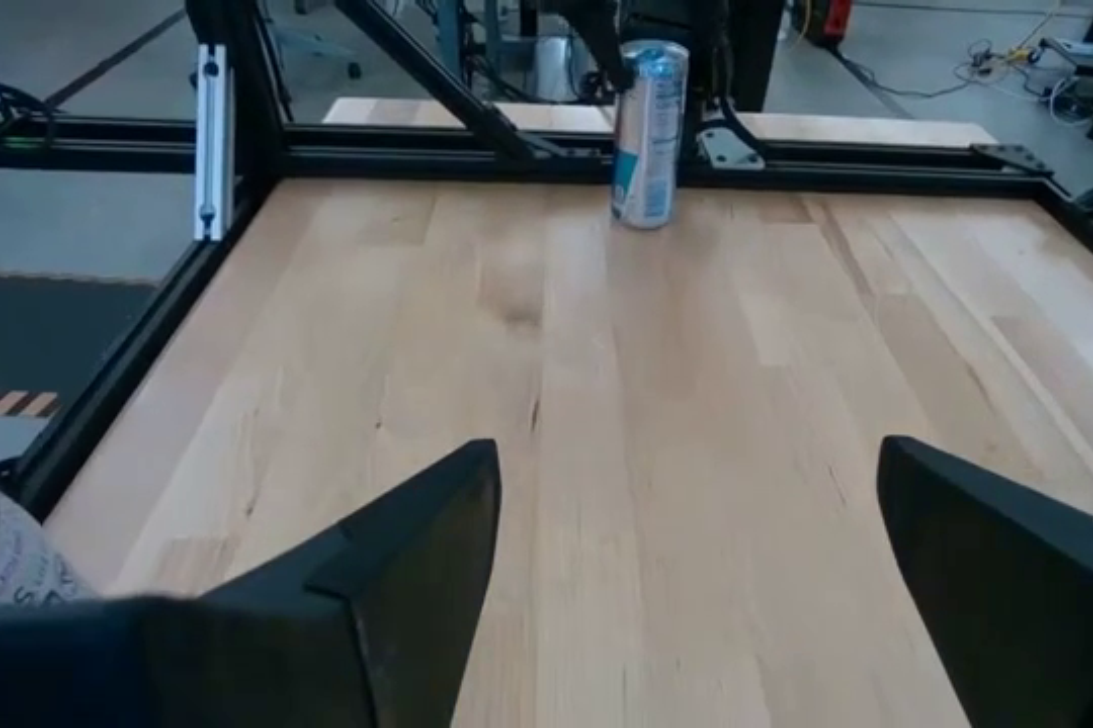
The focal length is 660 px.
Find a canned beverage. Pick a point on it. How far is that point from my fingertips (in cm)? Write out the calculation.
Where the fingertips would meet: at (684, 471), depth ≈ 10.9 cm
Canned beverage: at (648, 118), depth ≈ 49.2 cm
Forward = object depth − fingertip depth = 49.2 − 10.9 = 38.3 cm
Right of the fingertips ≈ 1.1 cm
Down from the fingertips ≈ -19.9 cm
Straight-line distance = √(forward² + right² + down²) = √(38.3² + 1.1² + (-19.9)²) = 43.2 cm
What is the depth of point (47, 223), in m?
1.767
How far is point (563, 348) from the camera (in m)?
0.427
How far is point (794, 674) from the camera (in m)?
0.280
